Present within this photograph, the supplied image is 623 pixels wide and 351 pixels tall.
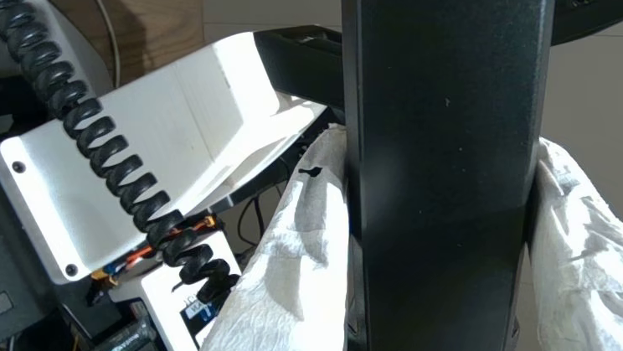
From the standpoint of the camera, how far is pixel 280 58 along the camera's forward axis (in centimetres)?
37.4

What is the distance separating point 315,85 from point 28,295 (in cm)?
29.2

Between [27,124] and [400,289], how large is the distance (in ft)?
2.313

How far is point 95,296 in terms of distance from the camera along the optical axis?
510 millimetres

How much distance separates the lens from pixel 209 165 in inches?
15.95

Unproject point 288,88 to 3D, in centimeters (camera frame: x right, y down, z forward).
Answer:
(-1.4, -5.9, 37.5)

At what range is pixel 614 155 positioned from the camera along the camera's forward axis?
0.937 m

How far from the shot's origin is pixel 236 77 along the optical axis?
0.376 m

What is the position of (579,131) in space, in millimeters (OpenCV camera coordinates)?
(500, -83, 958)

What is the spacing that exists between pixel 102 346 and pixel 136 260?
7.9 centimetres

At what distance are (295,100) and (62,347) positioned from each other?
350mm

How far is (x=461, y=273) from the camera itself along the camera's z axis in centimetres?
14.3

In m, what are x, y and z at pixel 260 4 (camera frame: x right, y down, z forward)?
(-0.107, -0.378, 1.229)

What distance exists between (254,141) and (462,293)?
289mm

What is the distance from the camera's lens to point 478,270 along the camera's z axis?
142 millimetres

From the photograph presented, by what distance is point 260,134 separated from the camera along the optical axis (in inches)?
16.12

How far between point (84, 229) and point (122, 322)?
0.341ft

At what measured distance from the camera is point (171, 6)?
1.228 metres
